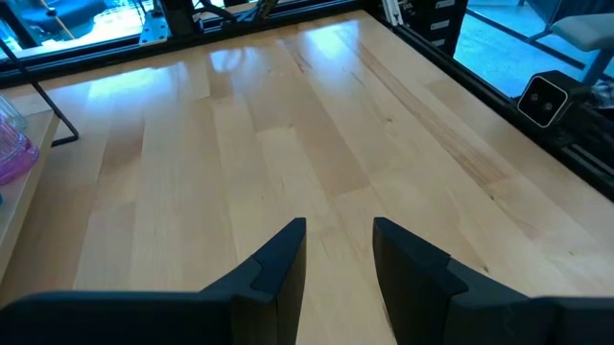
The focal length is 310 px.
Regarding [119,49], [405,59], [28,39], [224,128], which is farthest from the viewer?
[28,39]

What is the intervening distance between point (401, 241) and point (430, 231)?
20.3 cm

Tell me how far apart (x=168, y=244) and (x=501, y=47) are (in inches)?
94.68

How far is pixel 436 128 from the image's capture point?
0.359 metres

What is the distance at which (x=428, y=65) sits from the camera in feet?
1.494

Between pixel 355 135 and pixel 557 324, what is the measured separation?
1.093ft

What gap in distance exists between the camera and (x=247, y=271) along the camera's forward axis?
66 millimetres

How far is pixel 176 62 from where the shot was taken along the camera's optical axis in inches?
20.97

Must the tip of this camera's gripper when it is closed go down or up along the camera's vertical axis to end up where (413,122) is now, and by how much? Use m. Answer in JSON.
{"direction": "up", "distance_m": 0.083}

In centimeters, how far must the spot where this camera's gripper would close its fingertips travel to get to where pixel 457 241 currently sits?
19.3

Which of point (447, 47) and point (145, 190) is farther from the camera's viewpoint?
point (447, 47)

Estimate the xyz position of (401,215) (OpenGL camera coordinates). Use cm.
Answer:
(8.4, -3.6, -28.3)

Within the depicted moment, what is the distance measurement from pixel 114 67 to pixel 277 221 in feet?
1.524

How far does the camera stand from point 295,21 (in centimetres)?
59.9

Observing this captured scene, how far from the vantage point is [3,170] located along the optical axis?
0.940 feet

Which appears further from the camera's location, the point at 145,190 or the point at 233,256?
the point at 145,190

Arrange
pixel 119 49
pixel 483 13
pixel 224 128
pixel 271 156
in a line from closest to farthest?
pixel 271 156, pixel 224 128, pixel 119 49, pixel 483 13

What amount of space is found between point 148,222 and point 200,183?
6.3 cm

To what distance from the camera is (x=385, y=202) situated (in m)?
0.294

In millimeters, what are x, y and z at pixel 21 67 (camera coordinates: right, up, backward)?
(-328, 123, -350)

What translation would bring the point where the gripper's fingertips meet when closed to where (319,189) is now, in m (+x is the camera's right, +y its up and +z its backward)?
(0.000, 0.005, -0.203)

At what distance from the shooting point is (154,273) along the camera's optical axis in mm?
265

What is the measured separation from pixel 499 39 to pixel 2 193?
8.471 feet

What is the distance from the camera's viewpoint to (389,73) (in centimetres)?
45.0

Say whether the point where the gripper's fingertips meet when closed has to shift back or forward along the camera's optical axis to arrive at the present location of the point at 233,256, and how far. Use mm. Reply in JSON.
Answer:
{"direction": "forward", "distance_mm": 160}

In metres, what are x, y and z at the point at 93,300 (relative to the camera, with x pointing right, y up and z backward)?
(-0.025, -0.014, -0.035)

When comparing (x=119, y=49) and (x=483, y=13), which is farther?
(x=483, y=13)
